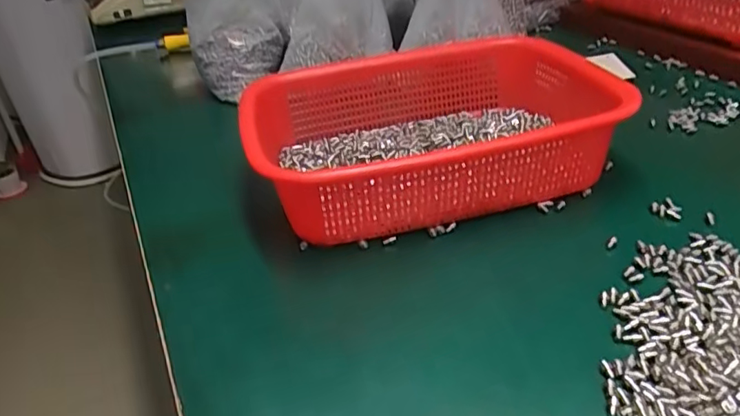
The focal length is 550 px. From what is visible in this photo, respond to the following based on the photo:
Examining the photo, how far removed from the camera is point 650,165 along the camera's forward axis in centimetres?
45.1

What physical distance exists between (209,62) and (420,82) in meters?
0.29

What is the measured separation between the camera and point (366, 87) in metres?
0.52

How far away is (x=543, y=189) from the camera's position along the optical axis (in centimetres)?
40.9

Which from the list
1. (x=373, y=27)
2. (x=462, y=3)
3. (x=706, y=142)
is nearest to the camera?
(x=706, y=142)

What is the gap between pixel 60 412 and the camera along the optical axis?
205.9 centimetres

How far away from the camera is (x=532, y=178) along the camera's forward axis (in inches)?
15.67

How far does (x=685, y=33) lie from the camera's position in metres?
0.61

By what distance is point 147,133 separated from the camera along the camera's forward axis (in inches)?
39.17

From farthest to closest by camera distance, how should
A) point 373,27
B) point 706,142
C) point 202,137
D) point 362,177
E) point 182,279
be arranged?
point 202,137 → point 373,27 → point 706,142 → point 182,279 → point 362,177

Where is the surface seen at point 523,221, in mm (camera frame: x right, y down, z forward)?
(115, 10, 412)

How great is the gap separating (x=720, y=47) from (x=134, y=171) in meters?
0.97

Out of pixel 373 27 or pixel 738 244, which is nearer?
pixel 738 244

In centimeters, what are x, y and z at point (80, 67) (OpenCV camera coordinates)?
(-53.7, -26.2, 102.8)

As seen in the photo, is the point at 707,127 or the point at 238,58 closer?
the point at 707,127

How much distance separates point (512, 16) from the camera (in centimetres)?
65.5

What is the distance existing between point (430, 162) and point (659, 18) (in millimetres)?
435

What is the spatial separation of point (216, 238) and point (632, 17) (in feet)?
1.81

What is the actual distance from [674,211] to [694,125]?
151 millimetres

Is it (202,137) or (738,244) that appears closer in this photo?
(738,244)

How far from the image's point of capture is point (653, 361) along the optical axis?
0.940ft

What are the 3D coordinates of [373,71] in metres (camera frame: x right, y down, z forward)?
(0.003, -0.131, 0.530)

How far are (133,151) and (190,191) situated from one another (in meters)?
0.13
